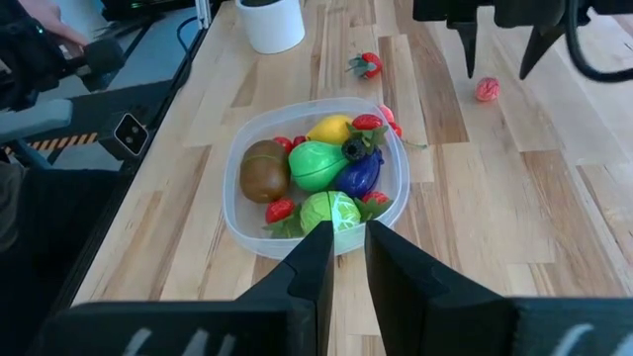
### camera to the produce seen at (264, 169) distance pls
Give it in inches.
It's roughly 12.0 inches from the lens.

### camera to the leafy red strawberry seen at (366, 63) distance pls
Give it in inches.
It's roughly 16.7 inches from the lens.

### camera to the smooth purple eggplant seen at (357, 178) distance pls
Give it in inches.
It's roughly 11.1 inches from the lens.

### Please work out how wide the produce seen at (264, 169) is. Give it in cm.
Around 4.7 centimetres across.

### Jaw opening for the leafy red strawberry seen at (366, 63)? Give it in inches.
Roughly 1.7 inches.

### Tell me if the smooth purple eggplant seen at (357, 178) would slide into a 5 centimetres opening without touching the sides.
yes

